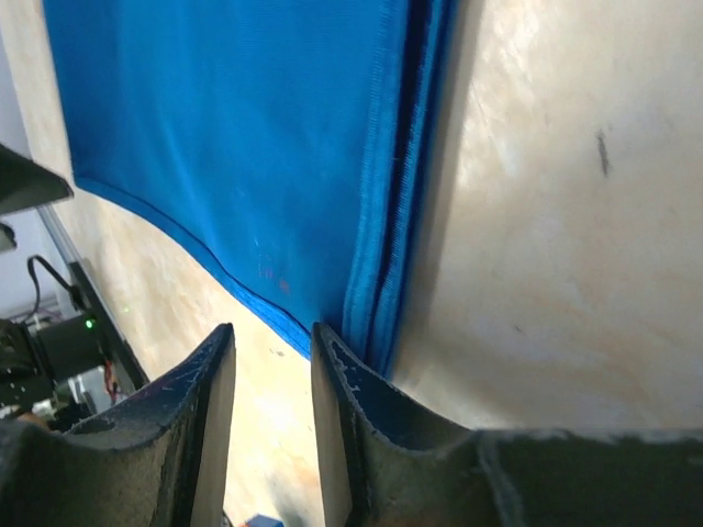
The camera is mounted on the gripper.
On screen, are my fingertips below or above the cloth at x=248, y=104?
below

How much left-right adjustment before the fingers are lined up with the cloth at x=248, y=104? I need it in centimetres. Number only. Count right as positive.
-0.8

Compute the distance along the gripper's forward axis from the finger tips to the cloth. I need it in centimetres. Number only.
5.4

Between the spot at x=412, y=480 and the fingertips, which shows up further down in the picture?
the spot at x=412, y=480

